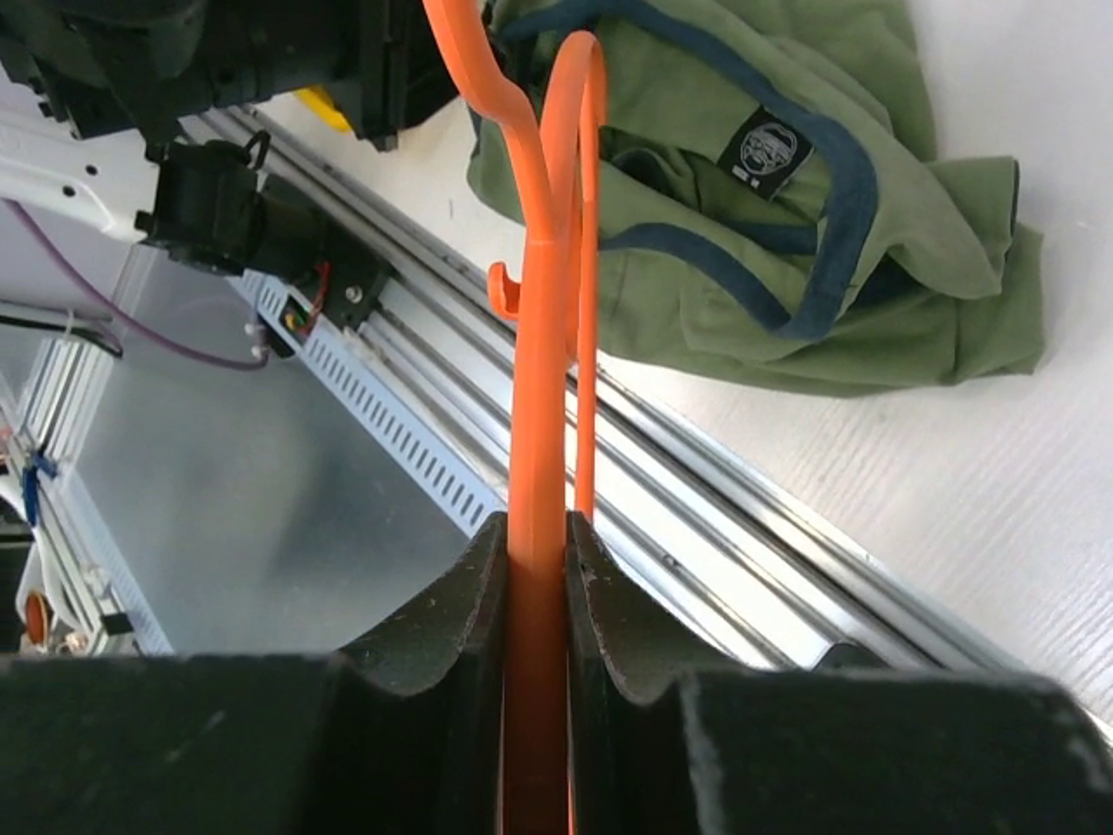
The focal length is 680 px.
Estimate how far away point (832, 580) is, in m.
0.350
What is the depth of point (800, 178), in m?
0.312
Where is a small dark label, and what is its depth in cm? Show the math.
Location: (767, 152)
Endpoints: (745, 183), (785, 126)
Span in pixels = √((785 - 745)² + (183 - 126)²) = 70 px
Physical span ≈ 3.1 cm
Depth = focal length · physical span / span in pixels = 680 · 3.1 / 70 = 30.1 cm
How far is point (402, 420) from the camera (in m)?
0.526
